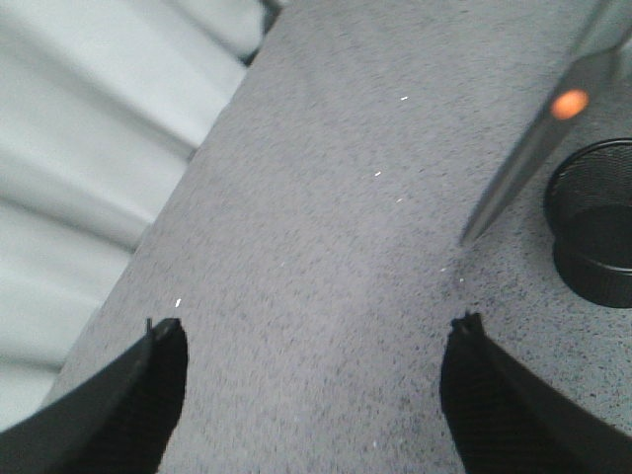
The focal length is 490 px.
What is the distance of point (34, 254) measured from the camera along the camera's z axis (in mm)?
474

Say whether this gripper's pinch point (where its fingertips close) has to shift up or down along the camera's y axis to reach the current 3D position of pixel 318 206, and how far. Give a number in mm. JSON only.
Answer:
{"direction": "up", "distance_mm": 44}

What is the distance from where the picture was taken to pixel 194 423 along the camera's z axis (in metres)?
0.457

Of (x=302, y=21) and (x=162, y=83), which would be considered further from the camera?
(x=302, y=21)

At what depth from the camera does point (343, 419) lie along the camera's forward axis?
40.3cm

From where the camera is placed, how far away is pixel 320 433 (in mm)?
406

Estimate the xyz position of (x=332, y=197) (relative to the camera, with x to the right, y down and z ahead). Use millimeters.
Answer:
(16, -21, 500)

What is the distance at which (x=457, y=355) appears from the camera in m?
0.104

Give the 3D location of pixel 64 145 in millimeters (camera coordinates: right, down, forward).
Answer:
(-241, -69, 469)

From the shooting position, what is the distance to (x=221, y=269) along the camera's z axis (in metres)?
0.518

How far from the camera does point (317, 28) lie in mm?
614

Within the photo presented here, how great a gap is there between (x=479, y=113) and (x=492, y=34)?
0.096 meters

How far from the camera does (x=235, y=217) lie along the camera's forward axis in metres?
0.539

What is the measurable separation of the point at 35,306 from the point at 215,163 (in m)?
0.243

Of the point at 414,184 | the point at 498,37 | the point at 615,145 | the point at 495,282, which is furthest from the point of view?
the point at 498,37

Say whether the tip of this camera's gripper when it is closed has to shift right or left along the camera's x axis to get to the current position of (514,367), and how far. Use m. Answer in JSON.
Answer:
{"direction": "right", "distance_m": 0.037}

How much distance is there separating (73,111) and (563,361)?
0.478m

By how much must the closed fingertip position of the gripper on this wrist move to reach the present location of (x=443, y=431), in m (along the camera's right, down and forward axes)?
(0.096, 0.128, 0.254)

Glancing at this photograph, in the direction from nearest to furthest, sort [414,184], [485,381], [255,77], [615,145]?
[485,381]
[615,145]
[414,184]
[255,77]

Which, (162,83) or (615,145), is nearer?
(615,145)

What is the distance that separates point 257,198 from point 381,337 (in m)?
0.211

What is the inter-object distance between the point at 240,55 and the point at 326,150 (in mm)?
219

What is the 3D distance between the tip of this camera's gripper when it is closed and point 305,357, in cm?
33.6

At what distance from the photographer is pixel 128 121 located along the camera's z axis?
21.23 inches

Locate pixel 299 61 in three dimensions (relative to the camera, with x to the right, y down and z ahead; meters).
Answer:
(-0.021, -0.192, 0.602)

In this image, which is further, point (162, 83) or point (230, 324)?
point (162, 83)
